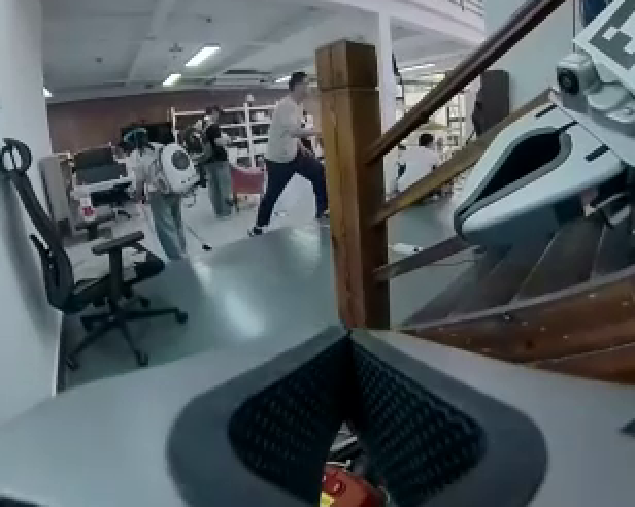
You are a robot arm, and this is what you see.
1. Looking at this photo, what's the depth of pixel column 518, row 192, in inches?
6.5 in
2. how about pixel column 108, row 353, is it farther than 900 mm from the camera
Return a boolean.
True
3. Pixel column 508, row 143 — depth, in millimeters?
183 mm
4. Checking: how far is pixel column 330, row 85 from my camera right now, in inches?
35.6 in
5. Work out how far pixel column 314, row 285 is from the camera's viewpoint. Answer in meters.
2.137 m
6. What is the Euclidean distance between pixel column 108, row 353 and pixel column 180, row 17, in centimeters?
379.0 cm
